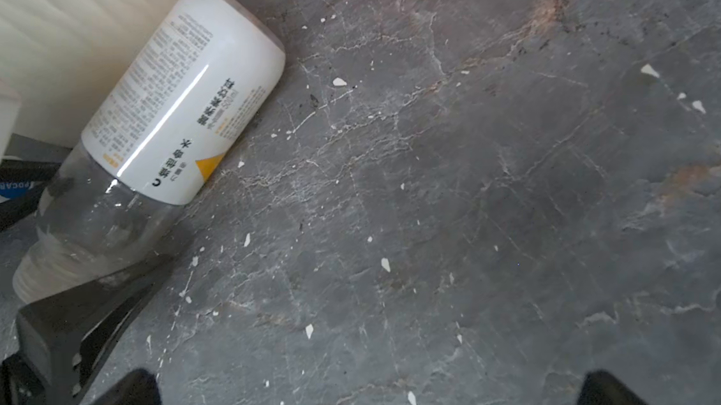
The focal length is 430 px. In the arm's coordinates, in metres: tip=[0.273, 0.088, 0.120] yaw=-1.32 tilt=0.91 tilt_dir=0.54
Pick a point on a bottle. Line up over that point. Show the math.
Bottle: at (162, 131)
Going straight down, the gripper lands at: (453, 358)
Error right in the image ~ -0.134 m
Error up in the image ~ 0.104 m
Image right, in the arm's axes = (cos(yaw), sin(yaw)) = (cos(-1.32), sin(-1.32)) = (0.248, -0.969)
Image up, in the arm's axes = (-sin(yaw), cos(yaw)) = (0.969, 0.248)
Move = error right * image right + error up * image up = -0.134 * (0.248, -0.969) + 0.104 * (0.969, 0.248) = (0.068, 0.156) m
Target = tip + move = (0.273, 0.088) + (0.068, 0.156) = (0.341, 0.244) m
Distance to move = sqrt(0.068**2 + 0.156**2) = 0.170 m
Already lined up (within 0.02 m)? 0.170 >= 0.02, so no
